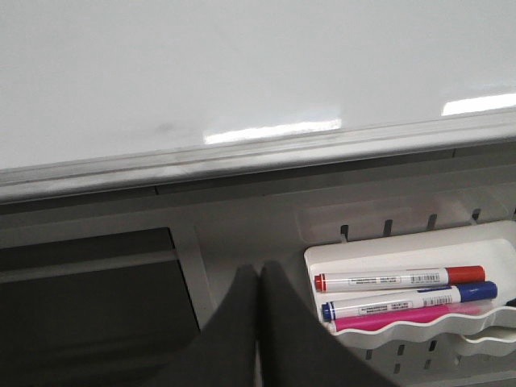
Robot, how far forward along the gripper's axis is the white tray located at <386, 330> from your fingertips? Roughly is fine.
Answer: about 15 cm
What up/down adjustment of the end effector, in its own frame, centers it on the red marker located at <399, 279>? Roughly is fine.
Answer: 13 cm down
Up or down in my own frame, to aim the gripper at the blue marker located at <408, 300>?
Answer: down
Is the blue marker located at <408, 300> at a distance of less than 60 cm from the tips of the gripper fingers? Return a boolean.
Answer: true
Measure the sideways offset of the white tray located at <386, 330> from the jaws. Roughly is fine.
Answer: 10 cm to the right
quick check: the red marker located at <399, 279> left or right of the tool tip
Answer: right
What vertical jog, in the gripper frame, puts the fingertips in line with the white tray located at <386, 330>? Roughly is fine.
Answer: 14 cm down
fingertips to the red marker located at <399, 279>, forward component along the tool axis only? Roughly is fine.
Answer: about 20 cm
